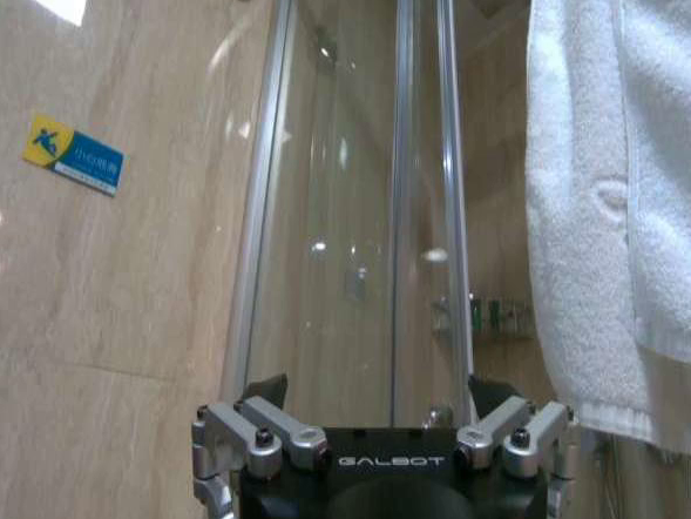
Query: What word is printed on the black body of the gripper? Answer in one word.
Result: GALBOT
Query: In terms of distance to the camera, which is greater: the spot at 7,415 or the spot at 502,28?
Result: My answer is the spot at 502,28.
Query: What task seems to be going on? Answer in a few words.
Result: Possibly handling towels in a bathroom
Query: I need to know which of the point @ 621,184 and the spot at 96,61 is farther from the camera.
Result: It's the spot at 96,61.
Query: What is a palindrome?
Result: A palindrome is a word or phrase that reads the same forwards and backwards, such as "level".
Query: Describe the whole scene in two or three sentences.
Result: A robot gripper is in a bathroom, facing a glass shower enclosure with metal frames. White terry cloth hangs on the right, and a small yellow and blue sign is stuck to the beige, stone-look wall on the left. Some small bottles can be seen in the background.
